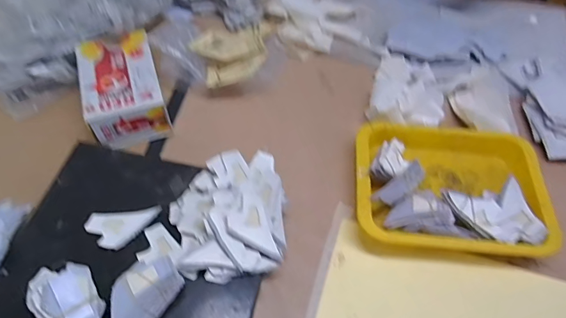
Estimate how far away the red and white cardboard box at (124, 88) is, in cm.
59.2
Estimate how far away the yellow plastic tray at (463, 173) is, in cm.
56.0
